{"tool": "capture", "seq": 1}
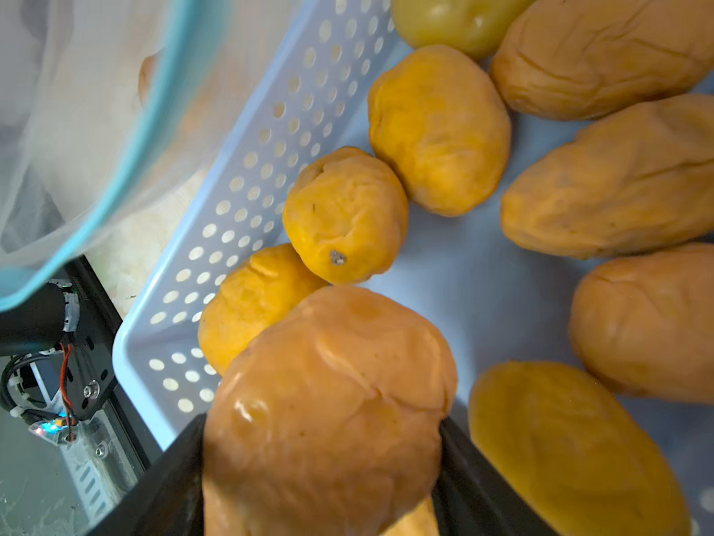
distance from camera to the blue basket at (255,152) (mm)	158
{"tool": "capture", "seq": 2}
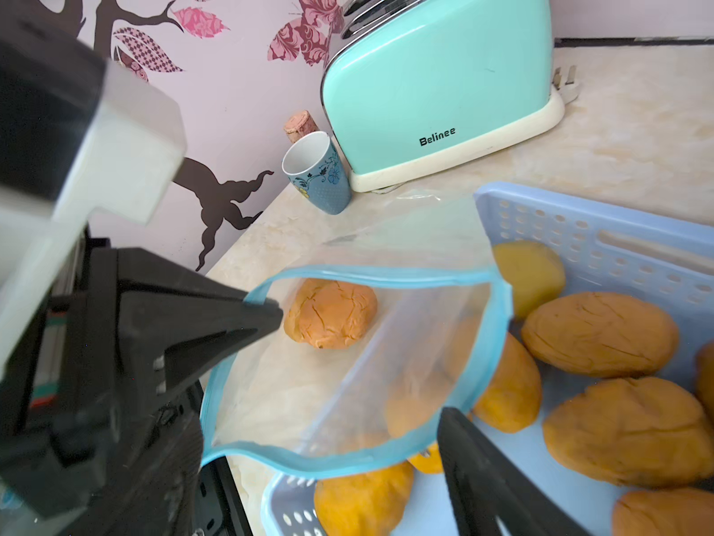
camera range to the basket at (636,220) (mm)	240
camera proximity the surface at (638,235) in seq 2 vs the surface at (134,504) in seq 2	surface at (134,504) in seq 2
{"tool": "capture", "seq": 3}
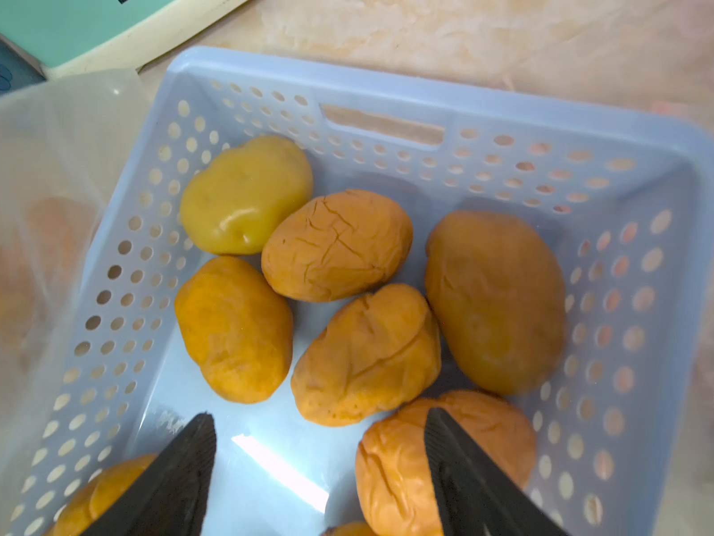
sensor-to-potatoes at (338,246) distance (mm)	158
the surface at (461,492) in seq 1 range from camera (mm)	83
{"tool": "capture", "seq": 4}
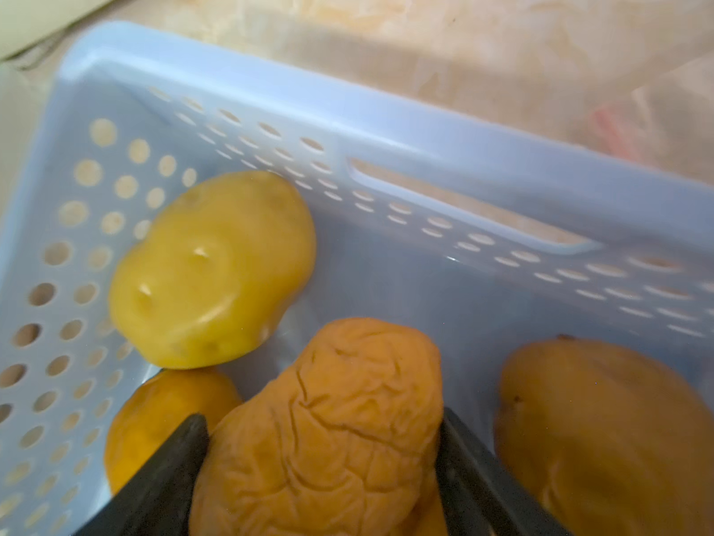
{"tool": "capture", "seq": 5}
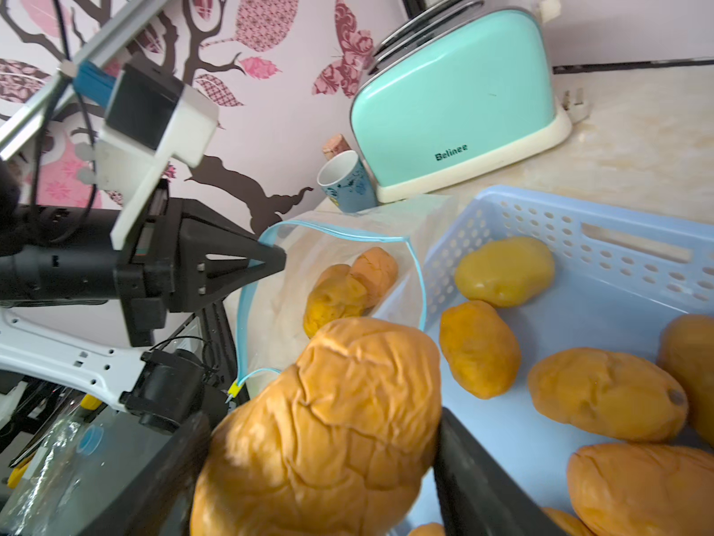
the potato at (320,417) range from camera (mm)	75
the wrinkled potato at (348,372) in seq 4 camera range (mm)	79
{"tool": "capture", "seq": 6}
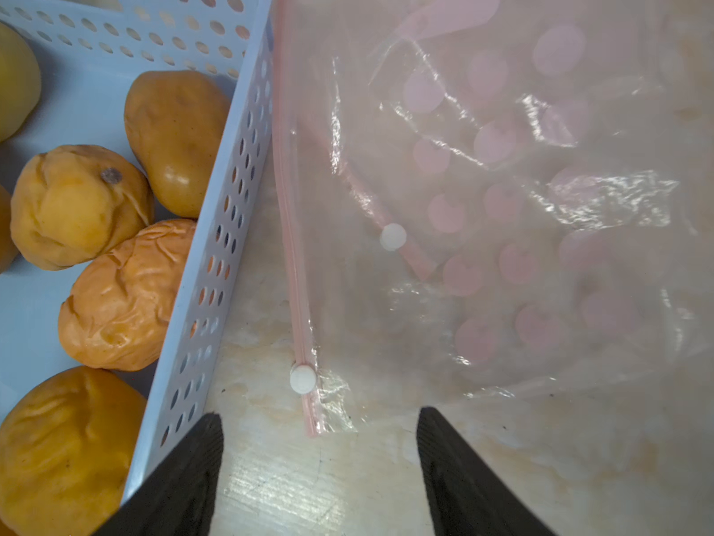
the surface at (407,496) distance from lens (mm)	187
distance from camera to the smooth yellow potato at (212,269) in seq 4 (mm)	104
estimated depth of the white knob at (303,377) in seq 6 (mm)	187
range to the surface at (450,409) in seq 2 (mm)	100
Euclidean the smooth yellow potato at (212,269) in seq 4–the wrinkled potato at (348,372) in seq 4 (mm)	61
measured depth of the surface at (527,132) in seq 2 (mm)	386
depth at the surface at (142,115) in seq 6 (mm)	145
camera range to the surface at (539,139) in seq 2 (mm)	402
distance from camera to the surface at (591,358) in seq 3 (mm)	149
